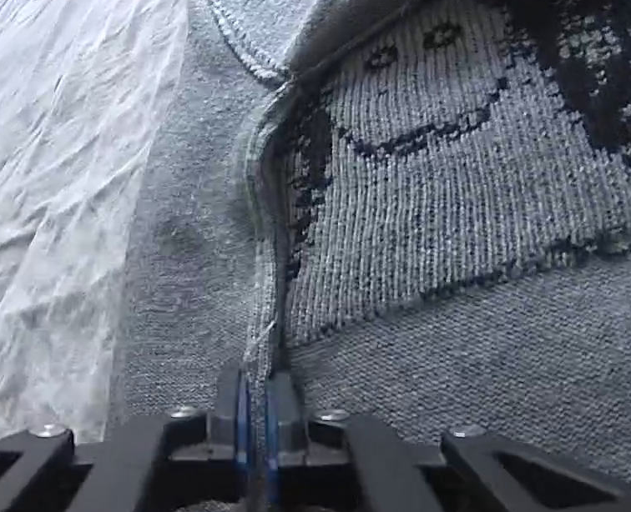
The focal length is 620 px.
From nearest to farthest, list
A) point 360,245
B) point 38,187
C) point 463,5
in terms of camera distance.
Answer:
point 360,245, point 463,5, point 38,187

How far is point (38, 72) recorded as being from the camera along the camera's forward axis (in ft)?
1.687

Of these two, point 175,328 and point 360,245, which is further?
point 175,328

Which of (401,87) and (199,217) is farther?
(199,217)

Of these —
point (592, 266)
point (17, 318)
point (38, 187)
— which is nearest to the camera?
point (592, 266)

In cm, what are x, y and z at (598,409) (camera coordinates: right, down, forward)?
(5.6, 3.0, 11.0)

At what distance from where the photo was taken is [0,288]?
320mm

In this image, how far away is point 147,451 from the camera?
0.287 ft

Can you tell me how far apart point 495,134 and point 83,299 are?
18.7 cm

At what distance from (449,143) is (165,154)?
0.415ft

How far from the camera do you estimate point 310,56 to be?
0.212 metres

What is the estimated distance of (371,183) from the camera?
175 millimetres

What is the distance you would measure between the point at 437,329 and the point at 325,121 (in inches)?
3.60

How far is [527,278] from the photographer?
13.4cm

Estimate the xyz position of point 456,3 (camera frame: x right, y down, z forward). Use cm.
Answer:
(4.8, -8.3, 19.0)

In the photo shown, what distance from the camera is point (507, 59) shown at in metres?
0.168

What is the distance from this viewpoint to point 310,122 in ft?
0.685

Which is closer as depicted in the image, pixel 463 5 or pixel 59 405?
pixel 463 5

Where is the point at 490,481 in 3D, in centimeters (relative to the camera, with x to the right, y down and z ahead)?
(2.3, 2.9, 7.4)

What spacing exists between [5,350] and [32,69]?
14.10 inches

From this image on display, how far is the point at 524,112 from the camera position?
0.502 feet

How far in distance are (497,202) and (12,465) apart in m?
0.120

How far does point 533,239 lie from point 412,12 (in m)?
0.103
